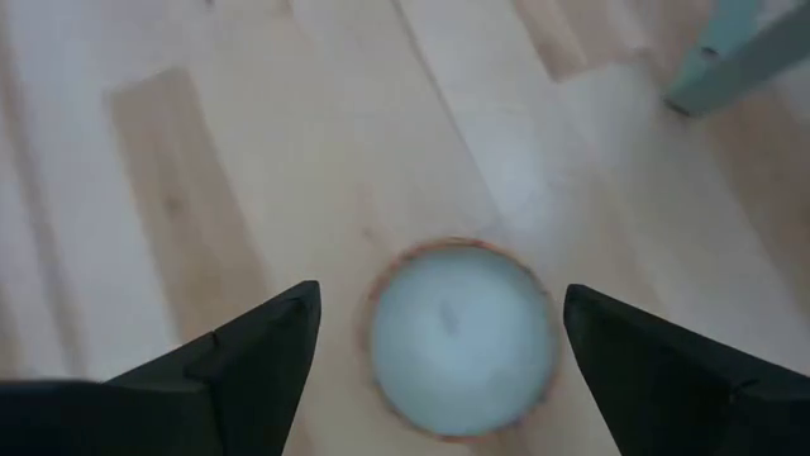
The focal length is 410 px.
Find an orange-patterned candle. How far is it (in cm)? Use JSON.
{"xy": [462, 336], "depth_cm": 13.1}
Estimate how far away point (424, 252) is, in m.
0.130
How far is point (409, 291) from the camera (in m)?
0.130
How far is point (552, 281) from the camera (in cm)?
15.7
